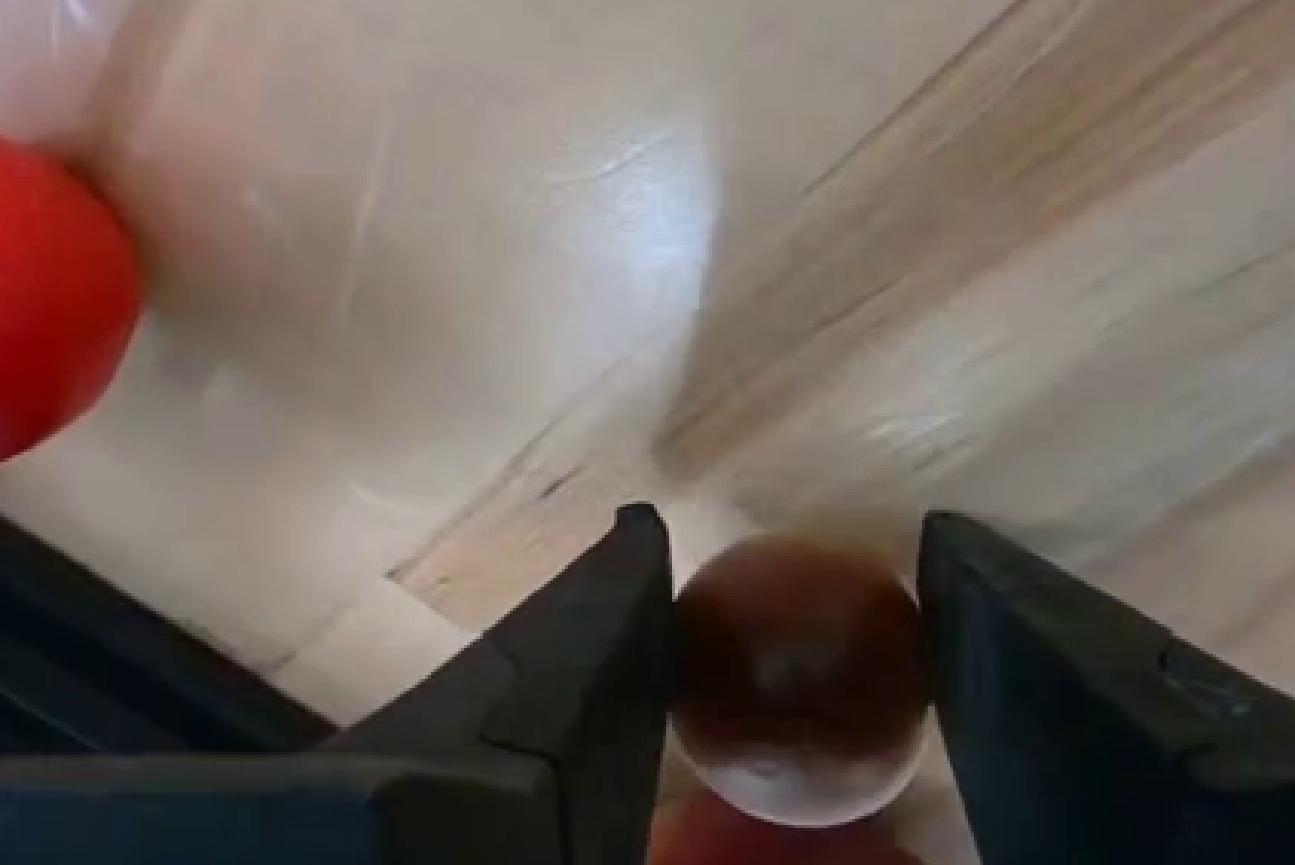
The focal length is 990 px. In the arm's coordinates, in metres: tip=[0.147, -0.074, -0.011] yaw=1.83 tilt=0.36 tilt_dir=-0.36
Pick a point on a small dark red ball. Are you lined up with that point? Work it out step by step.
Small dark red ball: at (795, 680)
Going straight down, the gripper lands at: (799, 551)
Error right in the picture ≈ 0.002 m
Error up in the picture ≈ 0.001 m
Picture right, in the arm's axes = (cos(yaw), sin(yaw)) = (cos(1.83), sin(1.83)) = (-0.256, 0.967)
Picture up, in the arm's axes = (-sin(yaw), cos(yaw)) = (-0.967, -0.256)
Move = error right * picture right + error up * picture up = 0.002 * (-0.256, 0.967) + 0.001 * (-0.967, -0.256) = (-0.001, 0.002) m
New position = tip + move = (0.147, -0.074) + (-0.001, 0.002) = (0.146, -0.072) m
Length of the move = sqrt((-0.001)^2 + 0.002^2) = 0.002 m
Lined up (within 0.02 m)? 0.002 < 0.02, so yes
